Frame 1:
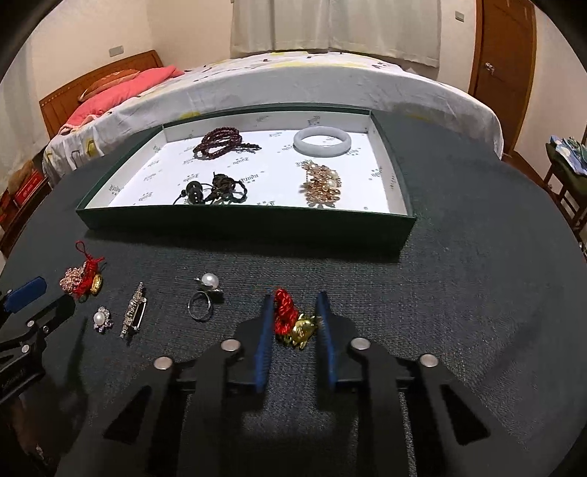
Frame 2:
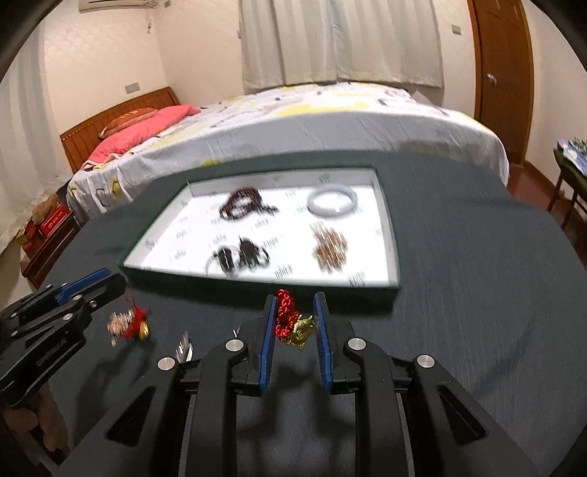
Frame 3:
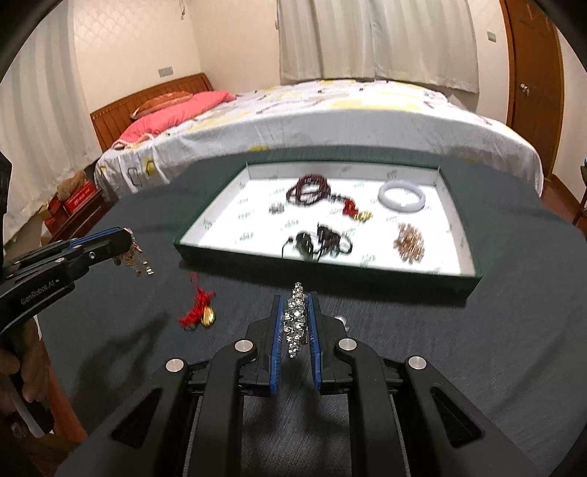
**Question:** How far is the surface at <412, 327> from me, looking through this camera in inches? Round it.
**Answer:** about 6 inches

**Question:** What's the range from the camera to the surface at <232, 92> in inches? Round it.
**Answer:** about 73 inches

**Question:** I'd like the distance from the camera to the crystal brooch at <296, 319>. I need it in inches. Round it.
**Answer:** about 5 inches

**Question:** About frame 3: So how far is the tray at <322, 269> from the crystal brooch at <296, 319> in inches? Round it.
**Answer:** about 3 inches

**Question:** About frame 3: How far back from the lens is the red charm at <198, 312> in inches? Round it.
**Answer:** about 8 inches

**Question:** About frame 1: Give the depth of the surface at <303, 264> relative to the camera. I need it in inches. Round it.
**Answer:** about 6 inches

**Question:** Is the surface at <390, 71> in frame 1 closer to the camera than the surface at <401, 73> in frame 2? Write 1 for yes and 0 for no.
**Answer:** 1

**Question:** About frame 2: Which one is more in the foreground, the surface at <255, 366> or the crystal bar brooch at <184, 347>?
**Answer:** the surface at <255, 366>

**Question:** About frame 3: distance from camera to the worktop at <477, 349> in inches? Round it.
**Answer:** about 5 inches

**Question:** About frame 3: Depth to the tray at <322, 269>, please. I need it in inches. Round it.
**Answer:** about 7 inches

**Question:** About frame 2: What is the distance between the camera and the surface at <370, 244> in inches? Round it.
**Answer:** about 9 inches

